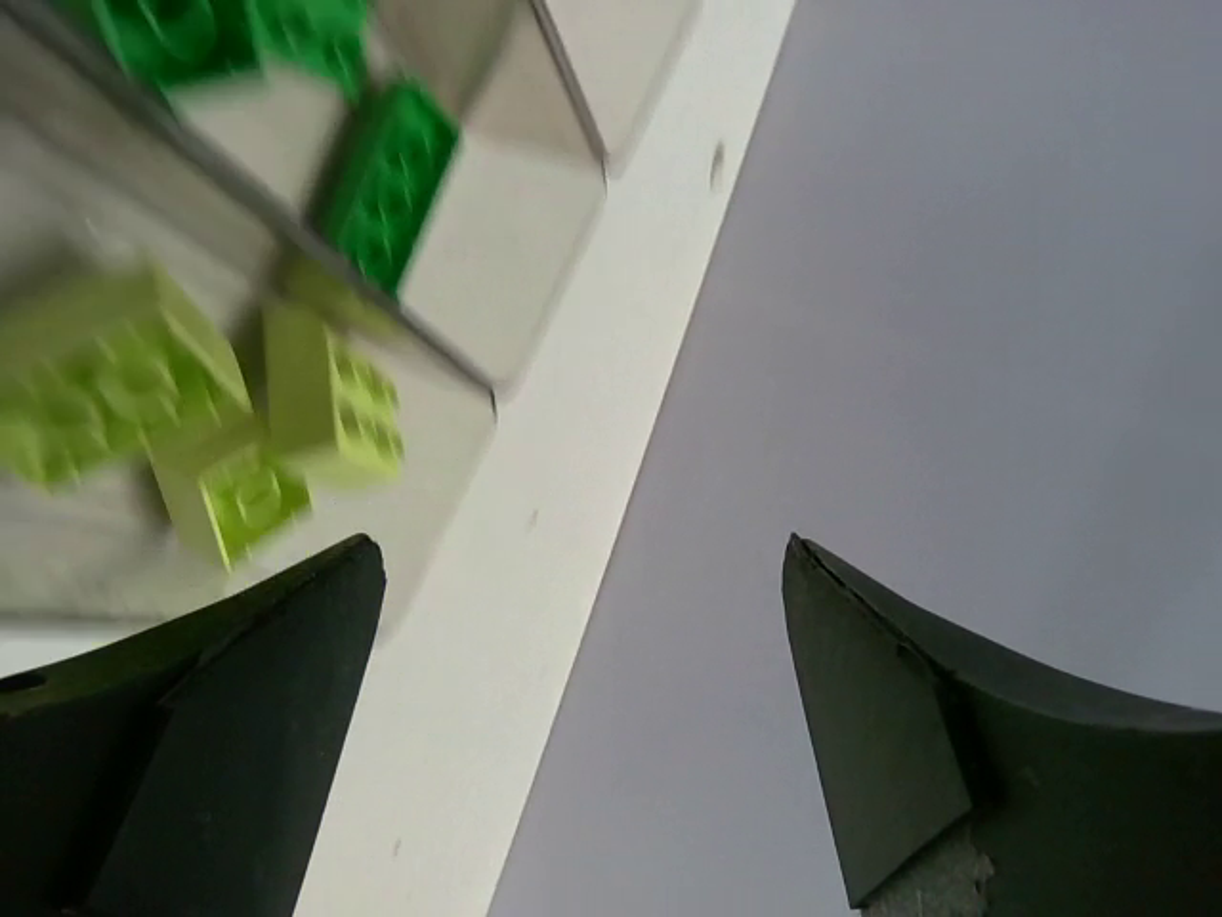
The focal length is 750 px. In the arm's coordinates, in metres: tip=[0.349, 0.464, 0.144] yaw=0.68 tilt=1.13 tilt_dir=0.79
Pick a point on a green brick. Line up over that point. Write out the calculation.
Green brick: pixel (333, 405)
Where the gripper would land: (154, 385)
Gap right in the image ≈ 0.020 m
Gap up in the image ≈ -0.007 m
Image right, in the arm's axes = (cos(yaw), sin(yaw)) = (cos(0.68), sin(0.68)) = (0.778, 0.629)
Image up, in the arm's axes = (-sin(yaw), cos(yaw)) = (-0.629, 0.778)
Move = gap right * image right + gap up * image up = 0.020 * (0.778, 0.629) + (-0.007) * (-0.629, 0.778) = (0.020, 0.007) m
New position = tip + move = (0.349, 0.464) + (0.020, 0.007) = (0.369, 0.471) m
Distance to move = sqrt(0.020^2 + 0.007^2) = 0.021 m
Already lined up (within 0.02 m)? 0.021 >= 0.02, so no
